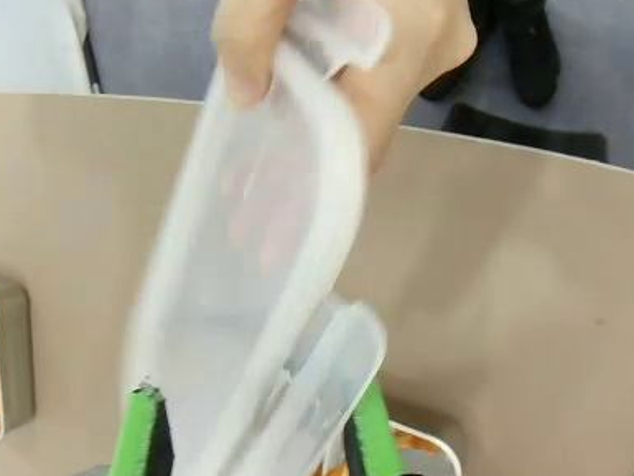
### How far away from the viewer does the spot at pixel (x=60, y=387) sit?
Roughly 23.8 in from the viewpoint.

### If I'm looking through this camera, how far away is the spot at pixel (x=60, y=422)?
Its depth is about 24.0 in.

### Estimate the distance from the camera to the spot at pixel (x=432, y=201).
Estimated at 15.9 in.

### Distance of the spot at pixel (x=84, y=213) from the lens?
Maybe 22.7 in.

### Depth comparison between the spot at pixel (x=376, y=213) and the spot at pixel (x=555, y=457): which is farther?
I'd go with the spot at pixel (x=376, y=213).

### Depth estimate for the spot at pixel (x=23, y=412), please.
It's about 24.7 in away.

